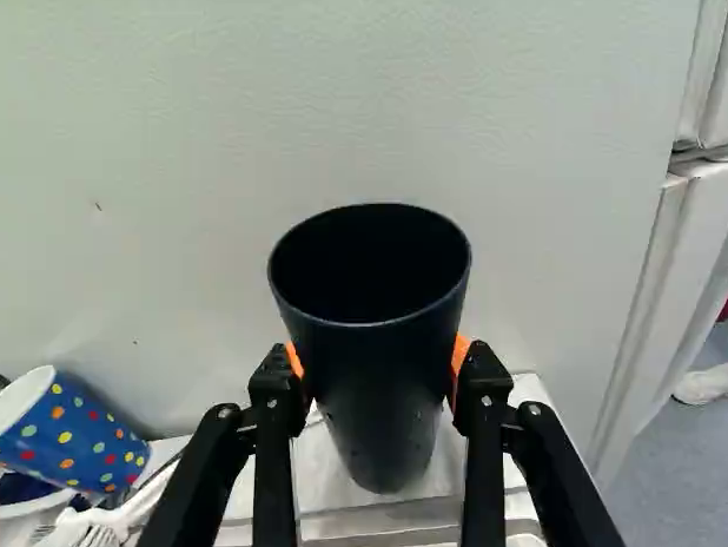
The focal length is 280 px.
### From the camera's point of view, is the spot at x=55, y=410 or the spot at x=284, y=90 farther away?
spot at x=55, y=410

### From the camera, how far is the spot at x=244, y=242, in inches? Roughly is fine. Number only.
8

### Which one's further back, the spot at x=326, y=470 or the spot at x=186, y=142?
spot at x=326, y=470

### Depth reading at the spot at x=391, y=68, in inches? Roughly is fine. Number only.
6

### For this image, determine the depth of the spot at x=259, y=111. Answer in inches. Roughly is fine. Number only.
6

### How far do you reckon the spot at x=326, y=470 is from the spot at x=391, y=68, in inches? Roughly is fine. Number only.
12

